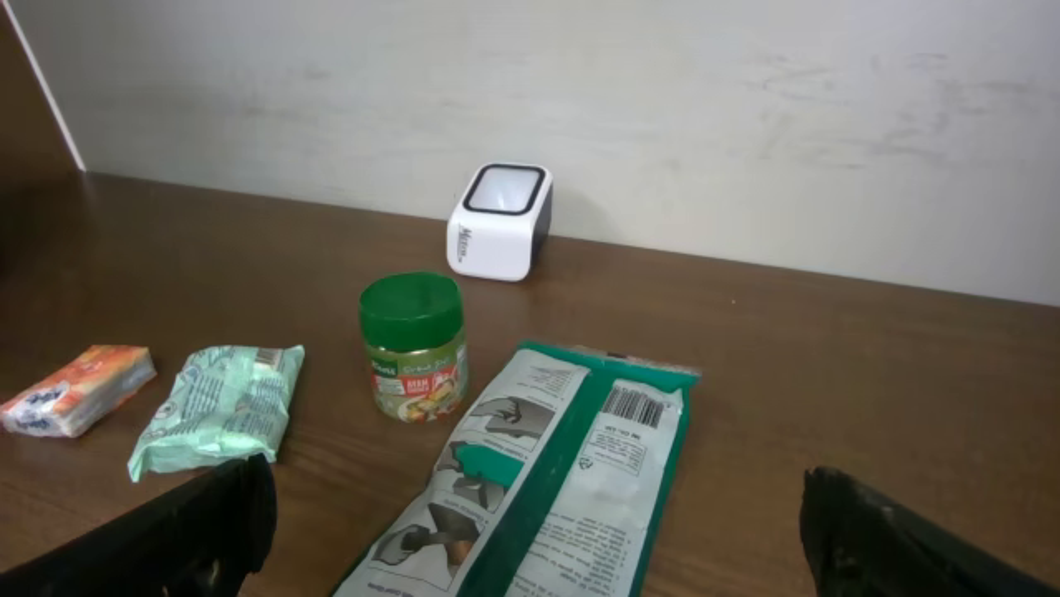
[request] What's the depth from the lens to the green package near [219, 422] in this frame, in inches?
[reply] 12.5
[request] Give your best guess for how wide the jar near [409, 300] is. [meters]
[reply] 0.062
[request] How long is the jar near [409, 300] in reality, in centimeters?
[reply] 9.7
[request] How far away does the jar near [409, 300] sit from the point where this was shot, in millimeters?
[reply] 340
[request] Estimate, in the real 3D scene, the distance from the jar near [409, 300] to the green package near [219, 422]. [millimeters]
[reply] 132
